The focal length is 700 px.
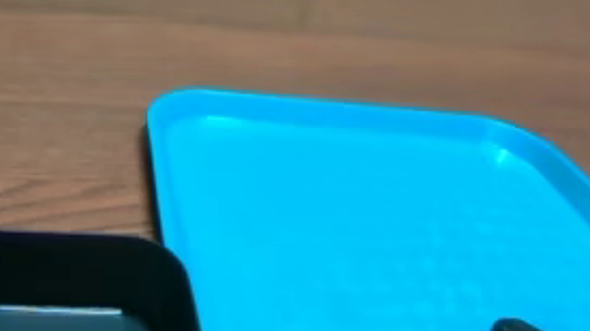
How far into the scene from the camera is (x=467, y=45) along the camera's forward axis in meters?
0.743

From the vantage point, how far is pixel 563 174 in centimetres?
53.0

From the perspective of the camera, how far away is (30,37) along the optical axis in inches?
20.46

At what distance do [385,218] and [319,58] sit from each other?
22.6cm

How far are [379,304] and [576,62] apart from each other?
50.6 cm

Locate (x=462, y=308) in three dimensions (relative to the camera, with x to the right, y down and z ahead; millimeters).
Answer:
(83, 73, 394)

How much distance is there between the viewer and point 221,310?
0.338 meters

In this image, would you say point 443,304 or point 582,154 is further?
point 582,154

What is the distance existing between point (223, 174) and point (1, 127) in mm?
143

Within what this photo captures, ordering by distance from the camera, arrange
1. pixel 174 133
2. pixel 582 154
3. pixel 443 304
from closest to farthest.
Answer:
pixel 443 304 < pixel 174 133 < pixel 582 154

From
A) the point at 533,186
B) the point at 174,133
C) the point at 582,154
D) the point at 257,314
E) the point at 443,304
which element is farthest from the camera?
the point at 582,154

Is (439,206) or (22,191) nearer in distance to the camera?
(22,191)

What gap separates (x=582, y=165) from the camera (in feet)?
1.907

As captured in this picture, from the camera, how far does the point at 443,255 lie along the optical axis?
0.429 m

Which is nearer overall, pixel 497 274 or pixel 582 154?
pixel 497 274

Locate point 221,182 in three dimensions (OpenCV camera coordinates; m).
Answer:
(-0.045, 0.010, 0.423)

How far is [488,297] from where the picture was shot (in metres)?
0.408

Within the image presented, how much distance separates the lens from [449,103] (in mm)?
615

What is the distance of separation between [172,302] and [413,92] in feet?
1.198

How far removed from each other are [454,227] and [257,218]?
12.6cm

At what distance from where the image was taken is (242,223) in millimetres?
398

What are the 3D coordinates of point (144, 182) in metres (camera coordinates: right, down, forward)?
(-0.089, 0.010, 0.406)

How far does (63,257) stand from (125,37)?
0.314 meters
